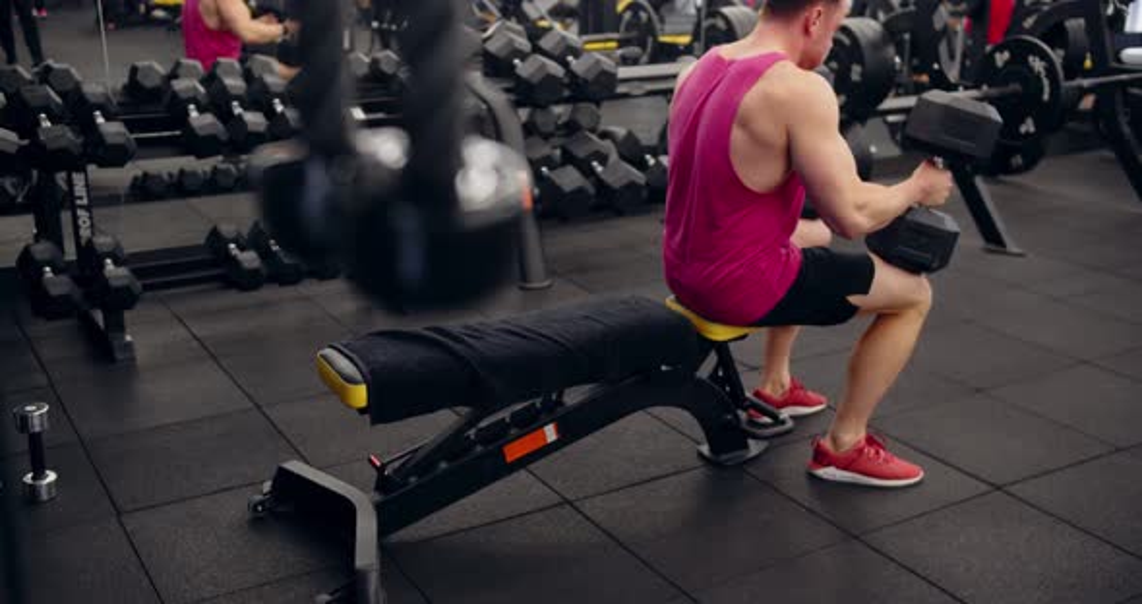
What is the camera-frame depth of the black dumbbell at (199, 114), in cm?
337.9
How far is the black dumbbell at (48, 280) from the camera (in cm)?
319.1
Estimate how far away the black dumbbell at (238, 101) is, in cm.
344.1
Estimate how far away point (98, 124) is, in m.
3.189
